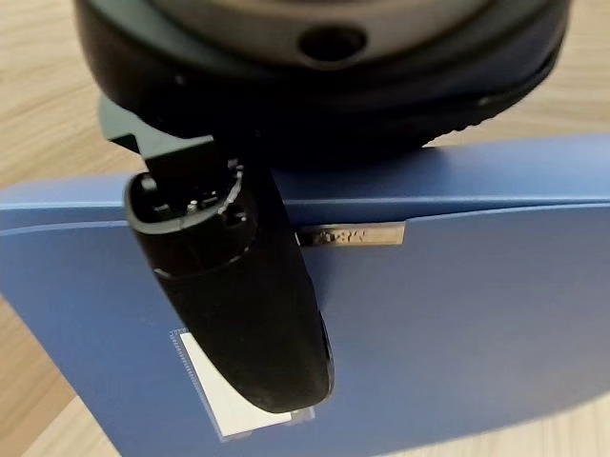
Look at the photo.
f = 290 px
Comparing the spot at x=376, y=418 and the spot at x=397, y=349, the more distant object is the spot at x=376, y=418.
Of the spot at x=313, y=228 and the spot at x=251, y=79, the camera is closer to the spot at x=251, y=79.
The spot at x=82, y=319 and the spot at x=251, y=79 sit about 108 mm from each other.
Of the spot at x=82, y=319 and the spot at x=529, y=350, the one farther from the camera is the spot at x=529, y=350.
The picture puts the spot at x=44, y=310 at a depth of 98 mm.
The real-world distance between the spot at x=397, y=349 and the spot at x=529, y=350 is approximately 70 mm.
